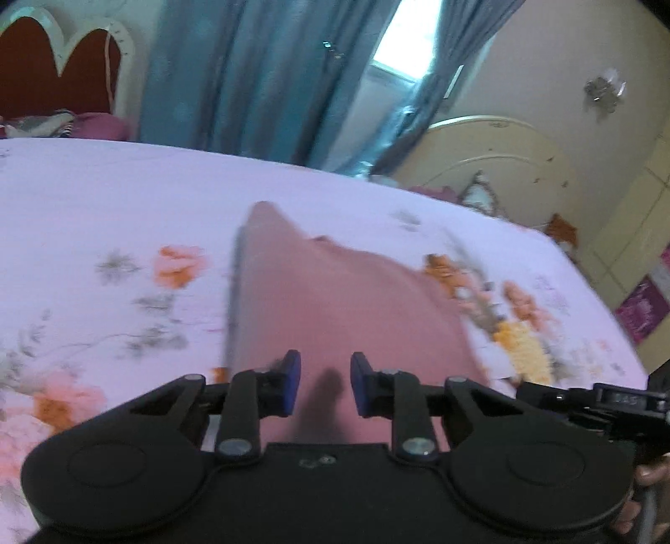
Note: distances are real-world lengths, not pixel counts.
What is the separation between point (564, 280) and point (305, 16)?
3.969 ft

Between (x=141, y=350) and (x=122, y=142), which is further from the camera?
(x=122, y=142)

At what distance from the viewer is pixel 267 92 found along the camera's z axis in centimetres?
106.2

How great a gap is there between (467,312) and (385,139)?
3.535ft

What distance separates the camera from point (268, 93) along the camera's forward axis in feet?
3.491

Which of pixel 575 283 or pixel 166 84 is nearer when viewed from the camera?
pixel 575 283

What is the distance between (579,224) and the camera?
175.5 cm

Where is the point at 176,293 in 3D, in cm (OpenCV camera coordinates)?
(-13.5, 0.9, 25.6)

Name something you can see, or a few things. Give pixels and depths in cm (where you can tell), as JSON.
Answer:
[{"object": "red heart-shaped headboard", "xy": [55, 80]}, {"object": "floral bedsheet", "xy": [105, 218], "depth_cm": 28.2}, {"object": "pale floral sheet", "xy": [126, 201], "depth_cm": 31.3}, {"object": "folded pink sweater", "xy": [335, 301]}]

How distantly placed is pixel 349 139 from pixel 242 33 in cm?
66.3

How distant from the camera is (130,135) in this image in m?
1.088

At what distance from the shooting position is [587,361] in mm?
423

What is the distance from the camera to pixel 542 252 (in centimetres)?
69.4

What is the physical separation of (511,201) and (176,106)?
5.876 feet

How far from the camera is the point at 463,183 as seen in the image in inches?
57.44

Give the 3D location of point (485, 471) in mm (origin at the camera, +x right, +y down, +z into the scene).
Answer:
(32, 38, 49)

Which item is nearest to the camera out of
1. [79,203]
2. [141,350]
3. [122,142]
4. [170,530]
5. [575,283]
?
[170,530]

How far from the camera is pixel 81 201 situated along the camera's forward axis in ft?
0.934
